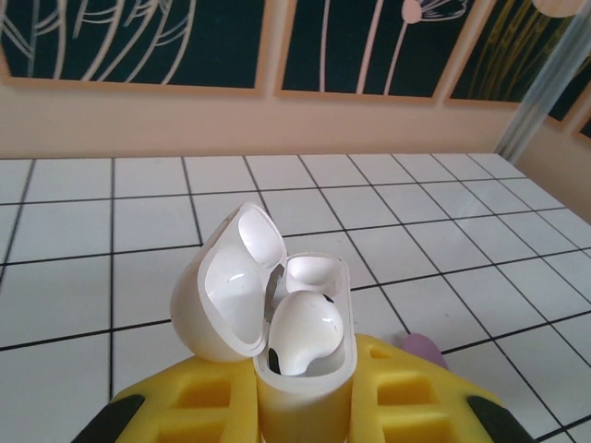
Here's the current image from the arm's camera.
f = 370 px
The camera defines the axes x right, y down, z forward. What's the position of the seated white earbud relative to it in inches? [0.1, 0.8, 2.8]
